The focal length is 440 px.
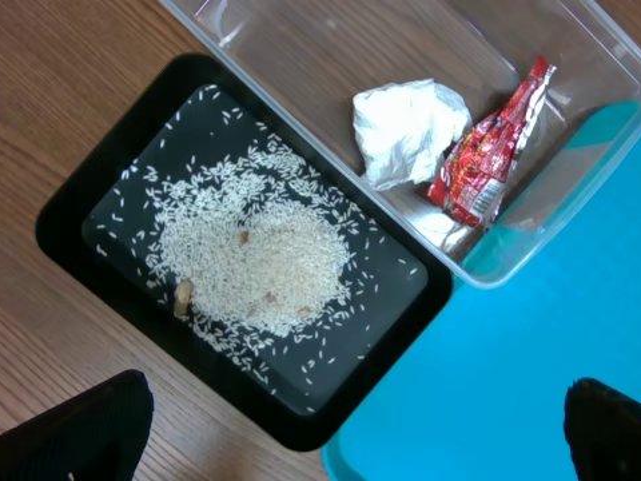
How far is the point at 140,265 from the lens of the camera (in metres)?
0.37

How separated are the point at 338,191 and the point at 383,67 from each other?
11.0 cm

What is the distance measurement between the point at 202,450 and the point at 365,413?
14.1 cm

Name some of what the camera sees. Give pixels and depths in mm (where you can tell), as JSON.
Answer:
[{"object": "clear tub", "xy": [637, 82]}, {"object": "red wrapper", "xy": [496, 140], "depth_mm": 321}, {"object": "crumpled tissue", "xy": [401, 127], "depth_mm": 314}, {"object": "black tray", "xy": [64, 230], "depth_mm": 353}]

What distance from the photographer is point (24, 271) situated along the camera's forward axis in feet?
1.22

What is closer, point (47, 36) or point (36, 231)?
point (36, 231)

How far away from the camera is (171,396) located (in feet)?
1.22

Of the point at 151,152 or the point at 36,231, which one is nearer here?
the point at 36,231

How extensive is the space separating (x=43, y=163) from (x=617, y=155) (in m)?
0.42

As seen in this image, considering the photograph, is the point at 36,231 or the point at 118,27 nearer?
the point at 36,231

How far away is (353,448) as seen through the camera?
366mm

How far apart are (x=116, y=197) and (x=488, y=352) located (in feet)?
1.10

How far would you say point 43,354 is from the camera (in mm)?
375

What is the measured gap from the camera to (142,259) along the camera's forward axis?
1.202 ft

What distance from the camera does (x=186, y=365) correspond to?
1.147ft

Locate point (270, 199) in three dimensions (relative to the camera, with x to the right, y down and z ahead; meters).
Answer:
(-0.040, -0.033, 0.361)

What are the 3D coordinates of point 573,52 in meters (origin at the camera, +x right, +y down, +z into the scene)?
(0.178, -0.132, 0.288)

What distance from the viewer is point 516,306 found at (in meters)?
0.36
